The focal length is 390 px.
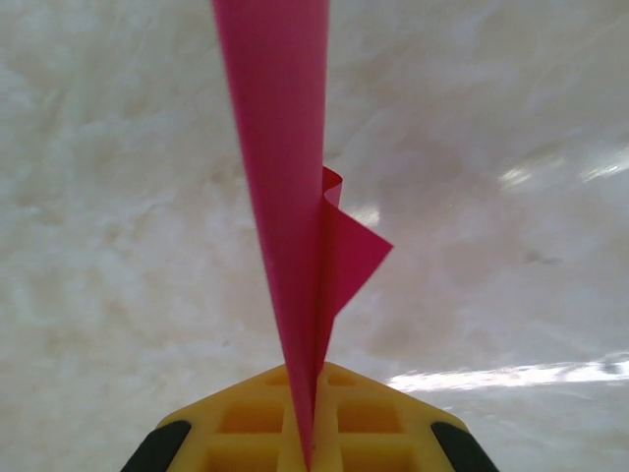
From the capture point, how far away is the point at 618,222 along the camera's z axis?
0.527ft

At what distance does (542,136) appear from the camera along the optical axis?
0.166 m

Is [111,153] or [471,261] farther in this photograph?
[111,153]

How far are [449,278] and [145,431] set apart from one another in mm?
243

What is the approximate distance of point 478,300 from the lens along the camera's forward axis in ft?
0.609

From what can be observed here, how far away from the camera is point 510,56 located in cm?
16.6

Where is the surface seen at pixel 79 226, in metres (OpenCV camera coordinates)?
(-0.165, -0.009, 0.277)

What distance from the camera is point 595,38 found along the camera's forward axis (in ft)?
0.508

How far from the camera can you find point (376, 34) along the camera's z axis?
0.606ft

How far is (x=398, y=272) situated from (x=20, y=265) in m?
0.299

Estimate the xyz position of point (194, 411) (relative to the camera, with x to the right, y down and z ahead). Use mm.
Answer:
(-20, 30, 66)

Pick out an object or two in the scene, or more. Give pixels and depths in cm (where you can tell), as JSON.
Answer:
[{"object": "bench", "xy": [511, 295], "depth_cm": 18.0}, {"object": "folded pink paper", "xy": [280, 147]}]

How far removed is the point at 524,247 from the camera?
0.575ft

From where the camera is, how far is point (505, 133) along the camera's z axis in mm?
171

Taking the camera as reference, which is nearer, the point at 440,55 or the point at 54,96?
the point at 440,55

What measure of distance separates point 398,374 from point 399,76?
15.1cm

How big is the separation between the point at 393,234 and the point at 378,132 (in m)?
0.051
